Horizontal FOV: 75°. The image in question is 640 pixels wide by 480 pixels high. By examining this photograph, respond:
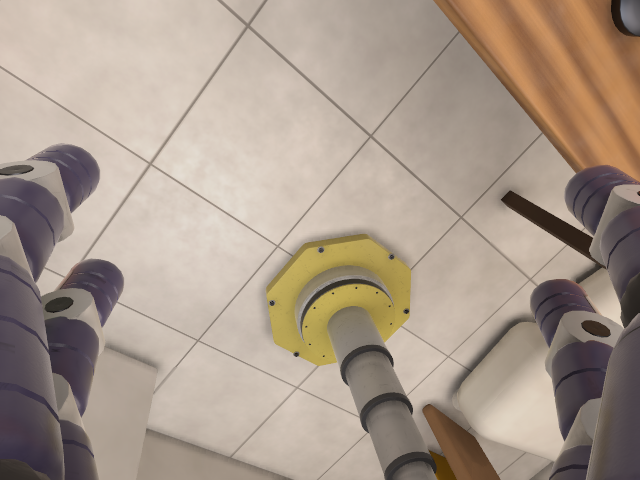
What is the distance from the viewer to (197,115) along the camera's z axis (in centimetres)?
125.2

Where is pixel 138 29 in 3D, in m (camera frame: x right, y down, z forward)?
(-0.489, -0.567, 1.127)

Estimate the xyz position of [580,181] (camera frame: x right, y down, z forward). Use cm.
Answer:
(11.1, -2.5, 17.8)

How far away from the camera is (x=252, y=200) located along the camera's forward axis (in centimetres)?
140.6

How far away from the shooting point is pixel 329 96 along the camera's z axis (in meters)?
1.303

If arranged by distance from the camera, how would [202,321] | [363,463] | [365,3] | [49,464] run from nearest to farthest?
[49,464] → [365,3] → [202,321] → [363,463]

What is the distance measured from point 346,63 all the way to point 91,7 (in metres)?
0.701

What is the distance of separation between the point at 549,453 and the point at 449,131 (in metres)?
1.558

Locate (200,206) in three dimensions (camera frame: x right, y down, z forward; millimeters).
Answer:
(-394, -111, 1379)

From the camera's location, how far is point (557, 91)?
0.578 metres

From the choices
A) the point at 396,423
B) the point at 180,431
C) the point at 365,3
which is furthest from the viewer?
the point at 180,431

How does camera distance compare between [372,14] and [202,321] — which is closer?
[372,14]

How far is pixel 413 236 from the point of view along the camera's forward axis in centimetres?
159.6

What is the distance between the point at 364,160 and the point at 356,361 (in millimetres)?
658

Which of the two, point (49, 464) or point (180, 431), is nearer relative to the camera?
point (49, 464)

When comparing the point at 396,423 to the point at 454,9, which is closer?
the point at 454,9

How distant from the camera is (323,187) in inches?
56.49

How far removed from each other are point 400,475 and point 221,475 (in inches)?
46.01

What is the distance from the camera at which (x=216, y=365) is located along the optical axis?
66.44 inches

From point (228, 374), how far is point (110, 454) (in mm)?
549

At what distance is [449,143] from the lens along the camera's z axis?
4.769 feet

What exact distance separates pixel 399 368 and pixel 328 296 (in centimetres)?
68.4

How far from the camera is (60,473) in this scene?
0.066 m
